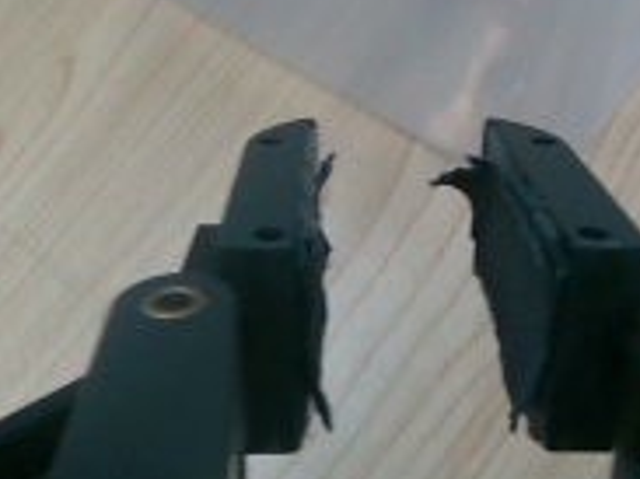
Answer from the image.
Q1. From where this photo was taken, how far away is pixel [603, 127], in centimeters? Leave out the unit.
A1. 18.9

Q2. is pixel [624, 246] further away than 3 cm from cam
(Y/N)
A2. Y.

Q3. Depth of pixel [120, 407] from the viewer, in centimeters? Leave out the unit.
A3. 6.3

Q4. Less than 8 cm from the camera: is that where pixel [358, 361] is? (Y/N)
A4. N.

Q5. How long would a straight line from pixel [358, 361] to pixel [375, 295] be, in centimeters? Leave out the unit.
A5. 1.7

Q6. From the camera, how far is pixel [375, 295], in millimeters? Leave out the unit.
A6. 189

